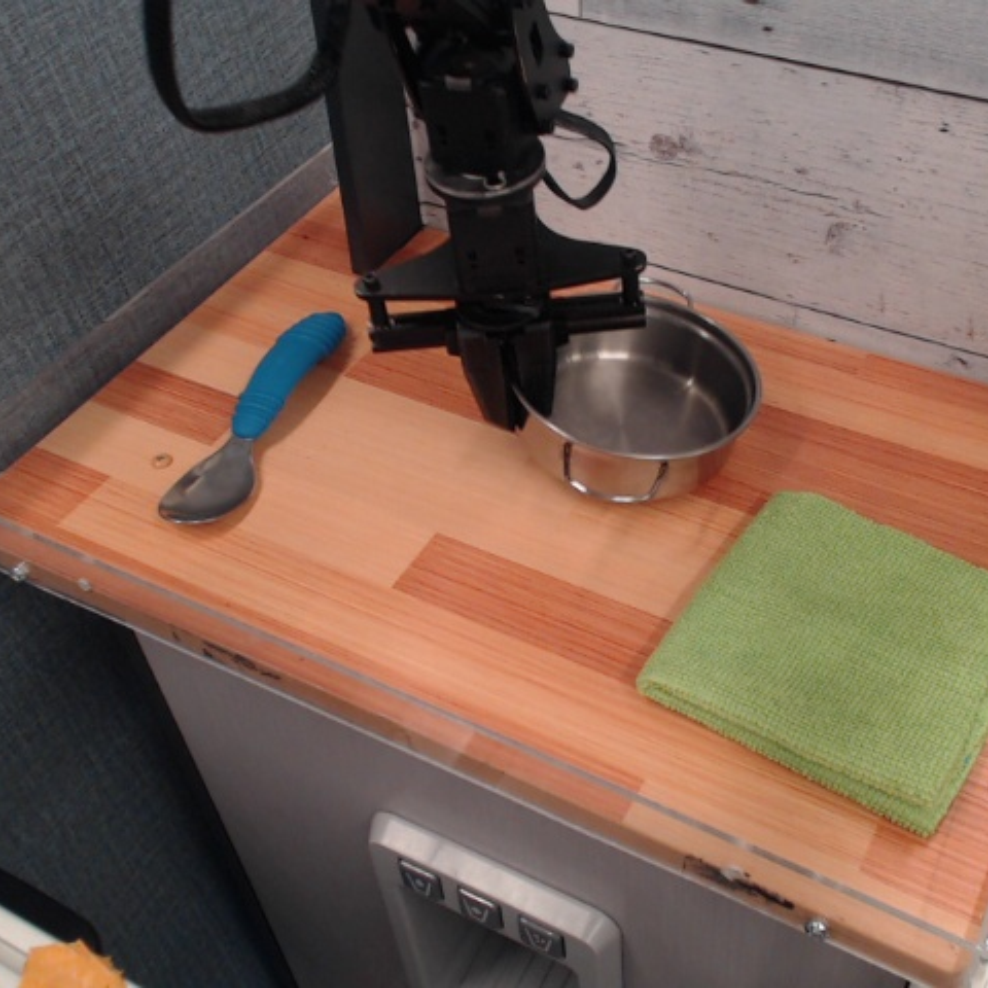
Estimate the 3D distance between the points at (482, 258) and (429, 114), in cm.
5.4
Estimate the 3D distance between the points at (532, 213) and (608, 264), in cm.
3.9
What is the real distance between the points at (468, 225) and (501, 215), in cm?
1.2
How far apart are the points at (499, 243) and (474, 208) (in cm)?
1.6
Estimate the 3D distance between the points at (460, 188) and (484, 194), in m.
0.009
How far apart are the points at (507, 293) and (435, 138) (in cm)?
6.1
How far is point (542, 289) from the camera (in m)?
0.440
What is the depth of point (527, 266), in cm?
43.2
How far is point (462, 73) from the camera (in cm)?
38.4
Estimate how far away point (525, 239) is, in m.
0.423
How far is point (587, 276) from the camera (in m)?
0.441
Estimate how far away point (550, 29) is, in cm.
38.7
